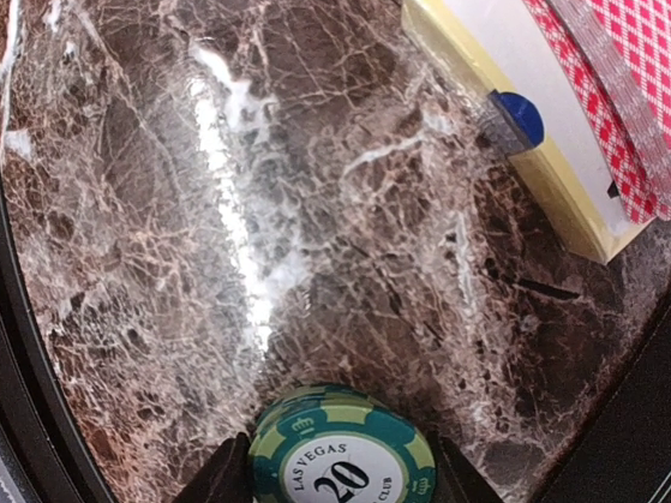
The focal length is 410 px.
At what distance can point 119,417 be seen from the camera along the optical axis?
0.10m

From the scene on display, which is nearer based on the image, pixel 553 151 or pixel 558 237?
pixel 553 151

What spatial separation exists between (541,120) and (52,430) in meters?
0.17

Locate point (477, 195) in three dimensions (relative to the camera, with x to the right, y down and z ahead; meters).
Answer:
(0.032, -0.013, 0.087)

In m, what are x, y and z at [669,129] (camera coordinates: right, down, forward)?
(0.053, -0.019, 0.048)

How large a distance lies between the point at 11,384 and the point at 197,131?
0.11 meters

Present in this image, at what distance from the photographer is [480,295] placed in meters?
0.09

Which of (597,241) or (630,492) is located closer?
(597,241)

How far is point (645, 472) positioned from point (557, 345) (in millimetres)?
62

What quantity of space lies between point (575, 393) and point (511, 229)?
0.157 ft

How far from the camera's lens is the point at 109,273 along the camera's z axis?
9.9 centimetres

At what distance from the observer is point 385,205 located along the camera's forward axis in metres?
0.09

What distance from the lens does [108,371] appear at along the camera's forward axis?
0.338 ft

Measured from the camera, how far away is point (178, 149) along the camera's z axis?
93 millimetres

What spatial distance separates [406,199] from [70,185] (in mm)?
90

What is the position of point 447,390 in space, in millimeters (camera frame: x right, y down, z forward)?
(27, 34, 94)

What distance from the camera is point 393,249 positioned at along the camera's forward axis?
0.09m

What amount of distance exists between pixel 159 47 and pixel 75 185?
0.143 ft

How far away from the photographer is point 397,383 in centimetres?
9.5

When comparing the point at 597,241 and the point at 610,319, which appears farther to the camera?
the point at 610,319

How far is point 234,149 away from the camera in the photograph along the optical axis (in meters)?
0.09
